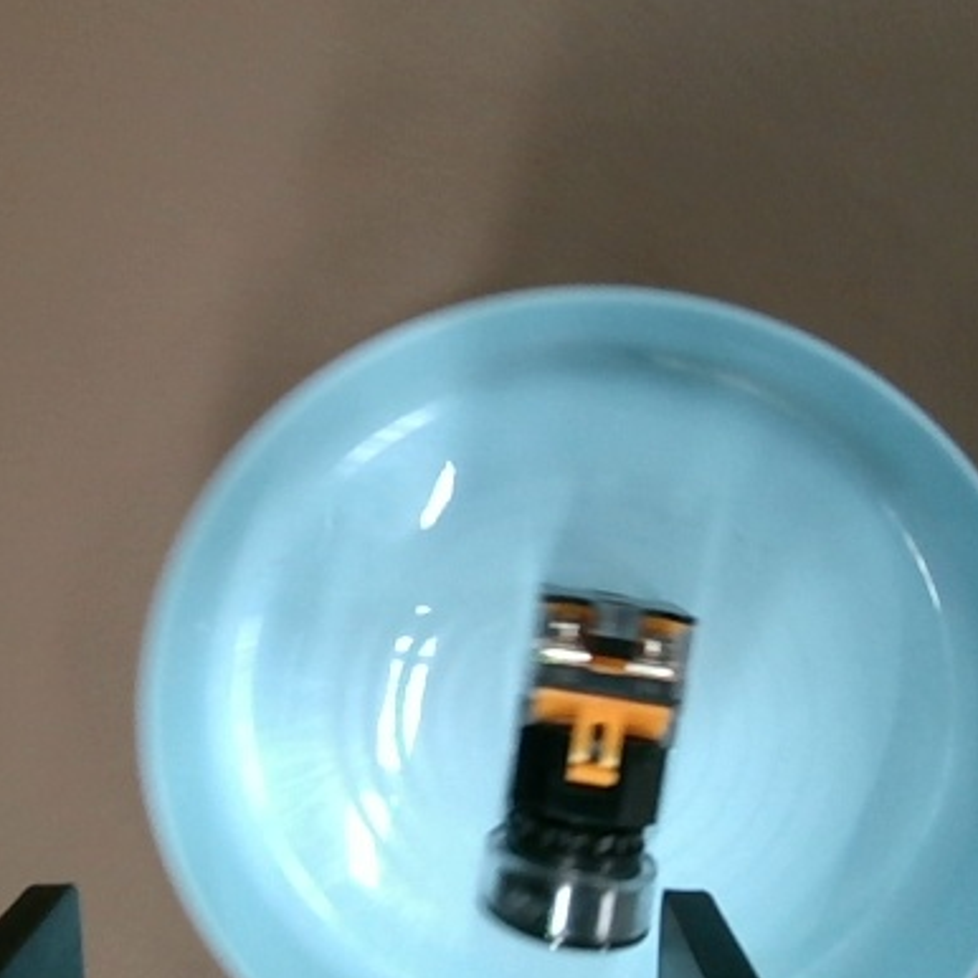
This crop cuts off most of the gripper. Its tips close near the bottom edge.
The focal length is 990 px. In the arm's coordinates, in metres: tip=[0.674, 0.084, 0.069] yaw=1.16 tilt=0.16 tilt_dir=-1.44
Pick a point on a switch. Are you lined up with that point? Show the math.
Switch: at (596, 763)
Spot straight below the gripper: (423, 806)
Offset right in the image ≈ 0.037 m
Offset up in the image ≈ 0.023 m
Image right, in the arm's axes = (cos(yaw), sin(yaw)) = (cos(1.16), sin(1.16)) = (0.399, 0.917)
Image up, in the arm's axes = (-sin(yaw), cos(yaw)) = (-0.917, 0.399)
Move = offset right × image right + offset up × image up = 0.037 × (0.399, 0.917) + 0.023 × (-0.917, 0.399) = (-0.006, 0.043) m
Target = tip + move = (0.674, 0.084) + (-0.006, 0.043) = (0.668, 0.127) m
Length of the move = √((-0.006)² + 0.043²) = 0.043 m
Lined up (within 0.02 m)? 0.043 ≥ 0.02, so no
